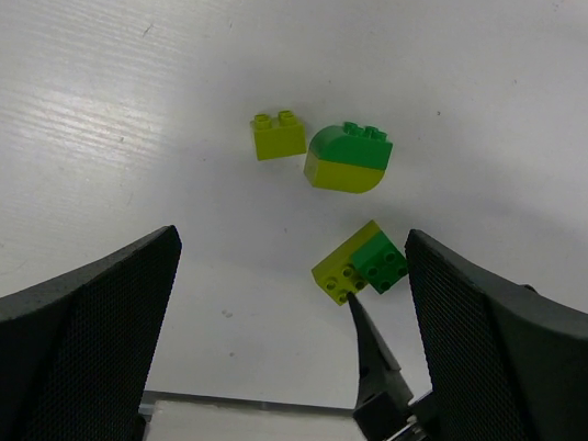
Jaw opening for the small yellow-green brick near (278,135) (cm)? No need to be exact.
Best guess: 3 centimetres.
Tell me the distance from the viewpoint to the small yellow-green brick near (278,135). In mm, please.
Estimated at 266 millimetres.
